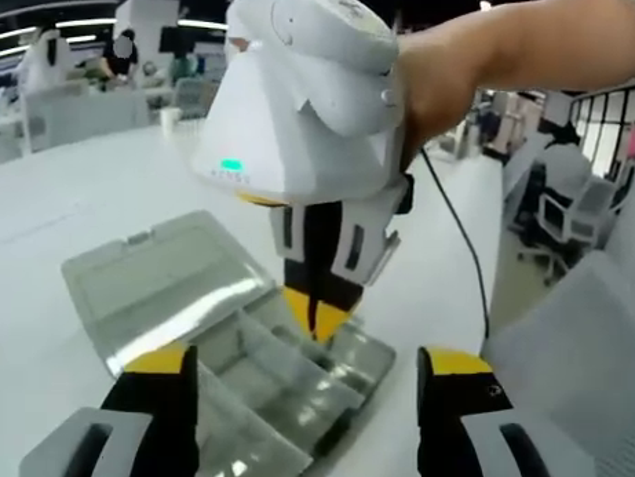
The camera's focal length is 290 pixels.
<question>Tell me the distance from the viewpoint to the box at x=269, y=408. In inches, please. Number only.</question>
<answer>7.7</answer>
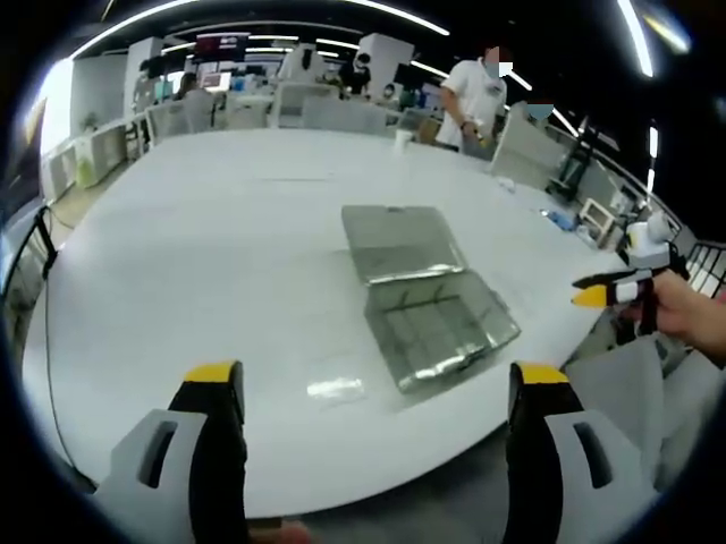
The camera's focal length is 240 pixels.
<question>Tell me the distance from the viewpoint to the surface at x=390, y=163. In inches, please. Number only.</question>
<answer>30.5</answer>
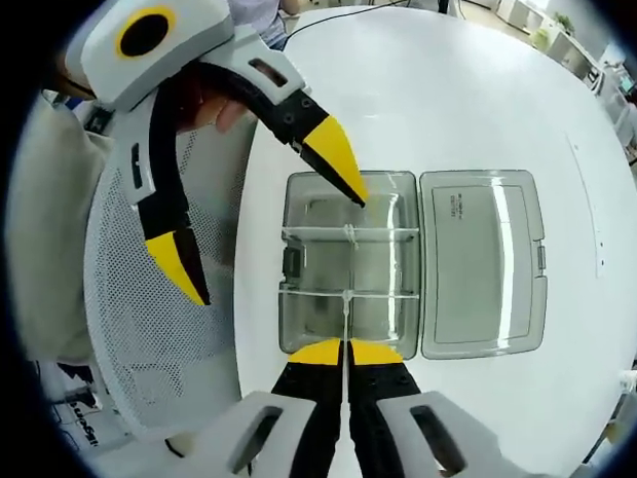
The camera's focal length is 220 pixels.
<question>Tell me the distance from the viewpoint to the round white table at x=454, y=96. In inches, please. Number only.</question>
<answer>8.9</answer>
